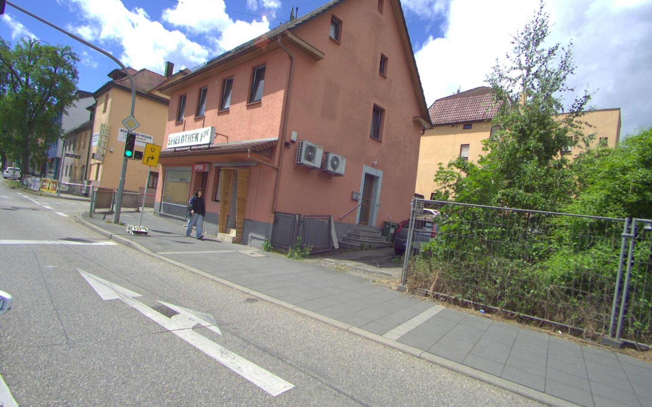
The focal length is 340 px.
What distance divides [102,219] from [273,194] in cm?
721

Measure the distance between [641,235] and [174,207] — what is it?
52.7ft

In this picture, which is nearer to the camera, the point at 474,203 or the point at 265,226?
the point at 474,203

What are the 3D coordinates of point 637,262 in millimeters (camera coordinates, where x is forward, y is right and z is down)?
(5374, 4967, 776)

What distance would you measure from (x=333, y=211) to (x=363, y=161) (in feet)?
8.46

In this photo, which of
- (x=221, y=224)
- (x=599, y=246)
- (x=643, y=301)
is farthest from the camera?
(x=221, y=224)

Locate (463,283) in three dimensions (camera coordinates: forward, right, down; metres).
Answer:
(6.82, 2.77, 1.39)

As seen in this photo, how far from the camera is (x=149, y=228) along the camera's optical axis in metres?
12.5

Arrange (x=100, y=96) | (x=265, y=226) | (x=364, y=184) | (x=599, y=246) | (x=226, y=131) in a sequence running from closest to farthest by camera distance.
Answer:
1. (x=599, y=246)
2. (x=265, y=226)
3. (x=226, y=131)
4. (x=364, y=184)
5. (x=100, y=96)

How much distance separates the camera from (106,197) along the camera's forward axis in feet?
51.1

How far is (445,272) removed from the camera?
6.80 m

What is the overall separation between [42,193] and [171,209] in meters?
14.8

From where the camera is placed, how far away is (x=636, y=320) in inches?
202

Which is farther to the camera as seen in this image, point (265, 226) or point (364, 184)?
point (364, 184)

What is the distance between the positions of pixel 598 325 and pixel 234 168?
33.0ft

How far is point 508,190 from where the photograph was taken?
8.66 m

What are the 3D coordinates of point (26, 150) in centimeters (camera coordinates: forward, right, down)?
(3017, -2710, -539)

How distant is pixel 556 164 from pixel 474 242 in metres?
2.84

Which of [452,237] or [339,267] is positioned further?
[339,267]

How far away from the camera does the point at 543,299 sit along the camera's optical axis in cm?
585

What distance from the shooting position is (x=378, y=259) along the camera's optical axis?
11.1 meters

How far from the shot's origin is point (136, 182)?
26936 millimetres

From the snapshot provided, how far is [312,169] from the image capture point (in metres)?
11.5
